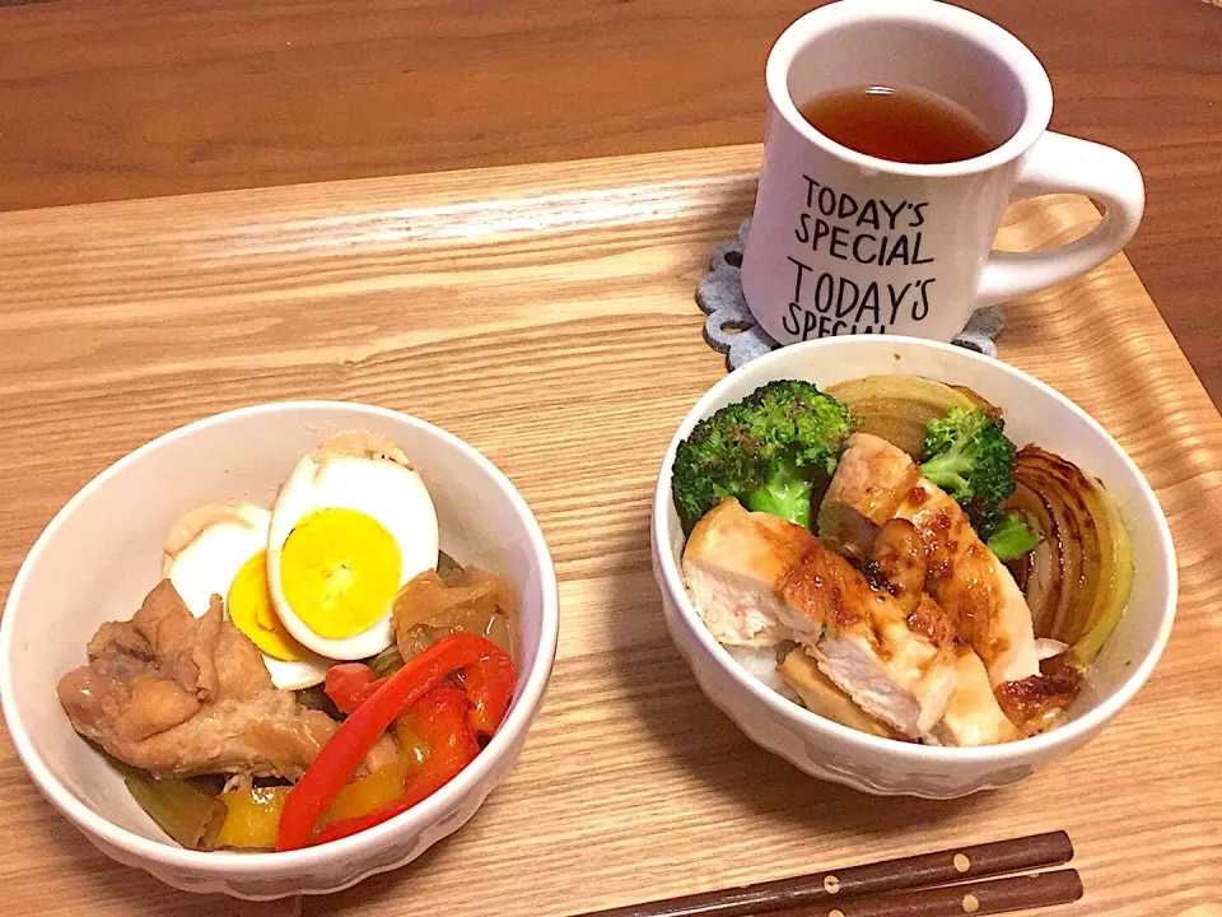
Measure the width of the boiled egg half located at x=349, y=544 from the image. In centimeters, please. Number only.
4.3
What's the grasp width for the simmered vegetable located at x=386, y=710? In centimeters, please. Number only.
2.4
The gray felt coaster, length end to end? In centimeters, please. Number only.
9.7
